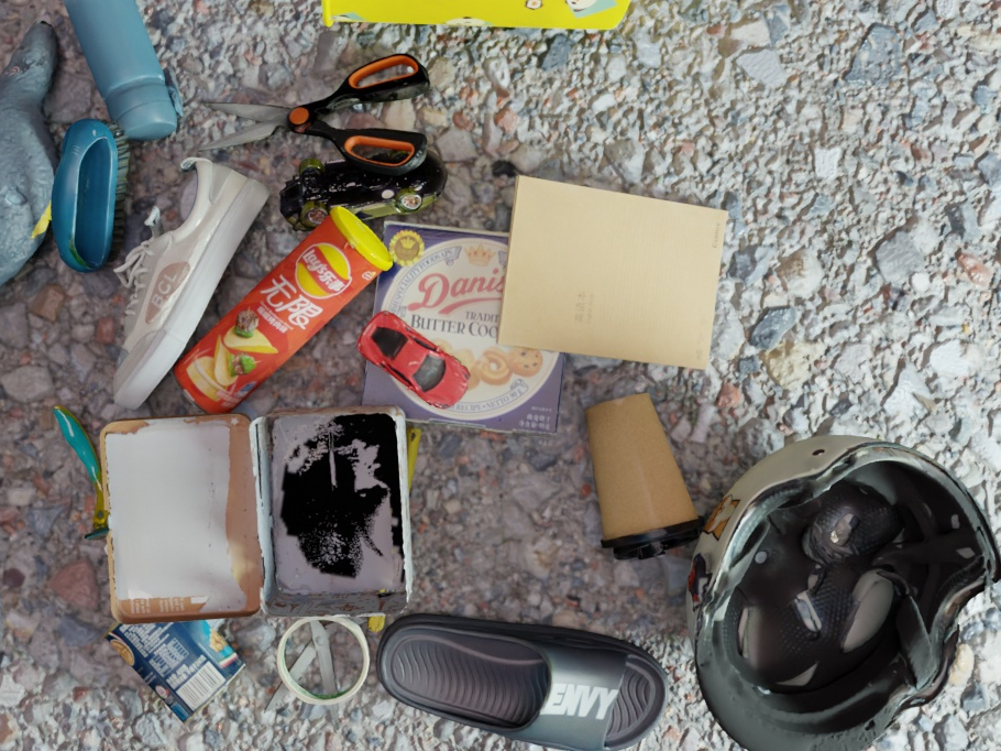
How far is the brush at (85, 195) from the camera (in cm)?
91.6
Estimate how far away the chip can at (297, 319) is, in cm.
90.5
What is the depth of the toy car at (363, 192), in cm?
93.3
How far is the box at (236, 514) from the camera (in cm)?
87.7
